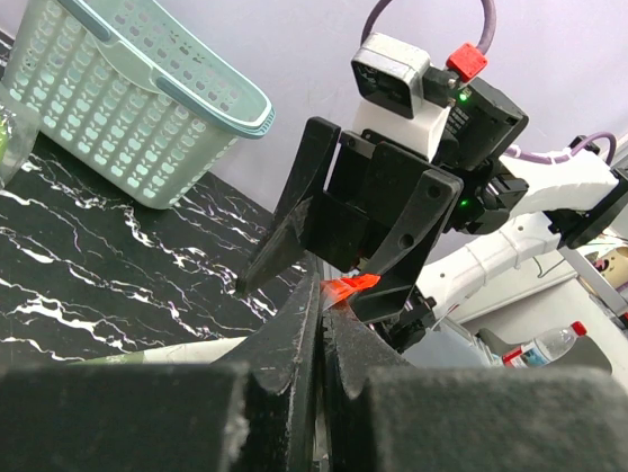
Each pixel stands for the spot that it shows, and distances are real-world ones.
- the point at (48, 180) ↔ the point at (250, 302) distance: 11 inches
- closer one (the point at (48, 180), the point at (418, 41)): the point at (48, 180)
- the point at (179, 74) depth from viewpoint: 25 inches
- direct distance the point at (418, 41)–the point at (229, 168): 15 inches
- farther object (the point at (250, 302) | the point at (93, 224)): the point at (250, 302)
